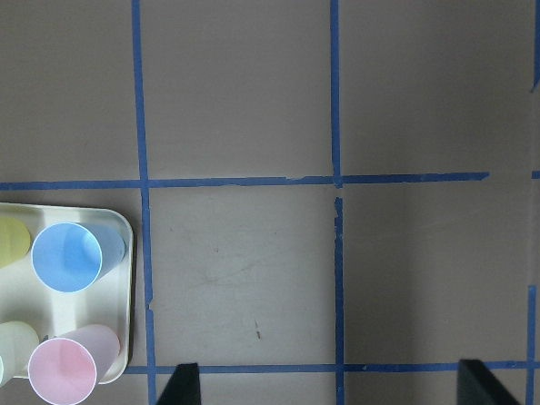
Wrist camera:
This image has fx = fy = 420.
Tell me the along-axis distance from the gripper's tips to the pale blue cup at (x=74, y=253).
The approach-axis offset between the TCP and the pale blue cup at (x=74, y=253) is 34.1 centimetres.

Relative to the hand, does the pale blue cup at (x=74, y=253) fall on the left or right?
To center on the pale blue cup at (x=74, y=253), the arm must translate left.

